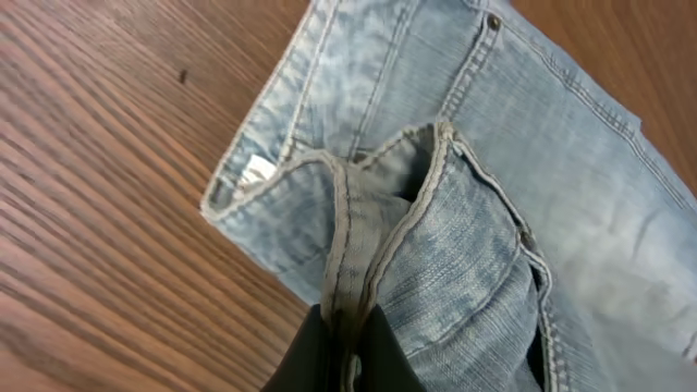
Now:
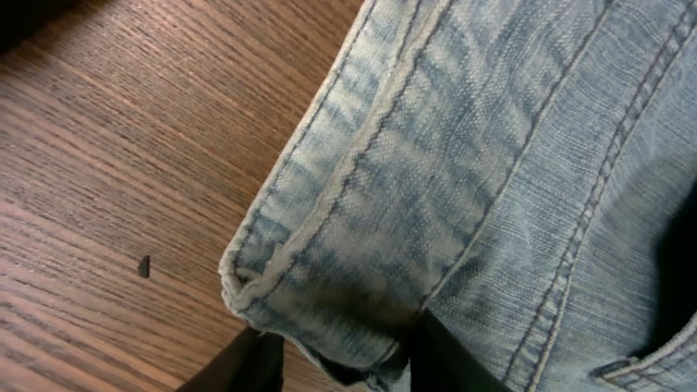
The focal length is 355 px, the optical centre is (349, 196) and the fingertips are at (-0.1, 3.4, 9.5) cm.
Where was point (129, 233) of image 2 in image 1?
[175, 53]
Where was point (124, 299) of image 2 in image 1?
[167, 95]
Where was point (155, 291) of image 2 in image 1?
[186, 93]
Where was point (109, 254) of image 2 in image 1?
[162, 63]
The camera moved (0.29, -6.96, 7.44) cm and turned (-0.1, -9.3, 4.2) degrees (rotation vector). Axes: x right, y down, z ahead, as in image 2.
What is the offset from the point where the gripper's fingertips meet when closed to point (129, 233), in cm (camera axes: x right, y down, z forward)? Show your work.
In image 1: (175, 53)
Lens distortion: small
Corrected for the turn = (175, 53) rotated by (0.1, 9.3, -4.2) degrees = (232, 72)
Shift in y = 72 - 233 = -161 px
Pixels from centre = 72 - 196 = -124 px
Depth = (focal length * move down - pixels from centre * move ahead) / shift = (355 * (-6.96) - (-124) * 7.44) / (-161) = (-2470.8 - (-922.56)) / (-161) = -1548.24 / (-161) = 9.6 cm
Right of the camera = (x - centre x) * depth / focal length = (129 - 349) * 9.6 / 355 = -5.9 cm
Down from the camera = (y - centre y) * depth / focal length = (233 - 196) * 9.6 / 355 = 1.0 cm
Offset = (right, down, depth) - fingertips = (-5.9, 1.0, 9.6) - (-0.1, 3.4, 9.5) = (-5.8, -2.4, 0.1) cm
Would the fingertips close on that exact spot? no
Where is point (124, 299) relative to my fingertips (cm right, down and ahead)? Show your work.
In image 1: (167, 95)
Lens distortion: small
Corrected for the turn = (167, 95) rotated by (0.1, 9.3, -4.2) degrees = (228, 112)
Shift in y = 112 - 299 = -187 px
Pixels from centre = 112 - 196 = -84 px
Depth = (focal length * move down - pixels from centre * move ahead) / shift = (355 * (-6.96) - (-84) * 7.44) / (-187) = (-2470.8 - (-624.96)) / (-187) = -1845.84 / (-187) = 9.9 cm
Right of the camera = (x - centre x) * depth / focal length = (124 - 349) * 9.9 / 355 = -6.3 cm
Down from the camera = (y - centre y) * depth / focal length = (299 - 196) * 9.9 / 355 = 2.9 cm
Offset = (right, down, depth) - fingertips = (-6.3, 2.9, 9.9) - (-0.1, 3.4, 9.5) = (-6.2, -0.5, 0.4) cm
Would the fingertips close on that exact spot? no
